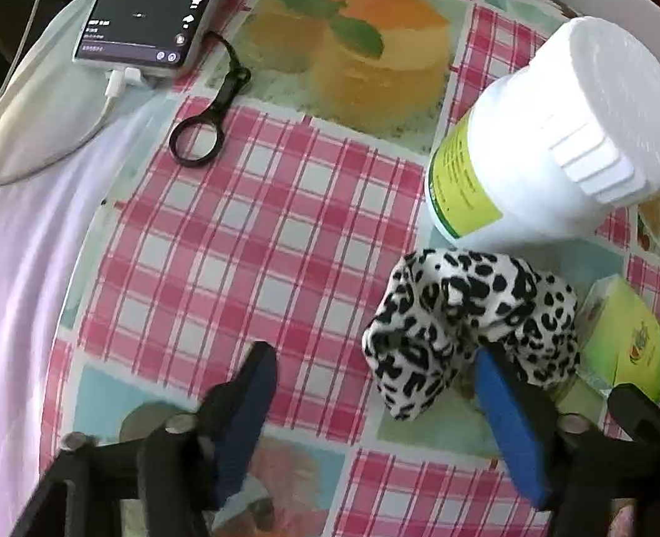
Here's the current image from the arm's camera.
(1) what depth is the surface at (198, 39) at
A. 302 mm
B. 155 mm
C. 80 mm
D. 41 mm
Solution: B.
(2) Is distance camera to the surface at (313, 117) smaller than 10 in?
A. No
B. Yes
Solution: B.
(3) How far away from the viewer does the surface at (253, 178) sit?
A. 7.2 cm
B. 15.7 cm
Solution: B.
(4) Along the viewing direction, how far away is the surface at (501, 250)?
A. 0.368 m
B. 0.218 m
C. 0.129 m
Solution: C.
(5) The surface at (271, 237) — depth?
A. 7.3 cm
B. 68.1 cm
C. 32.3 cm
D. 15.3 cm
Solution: D.
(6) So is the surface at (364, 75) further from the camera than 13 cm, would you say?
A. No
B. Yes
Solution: B.
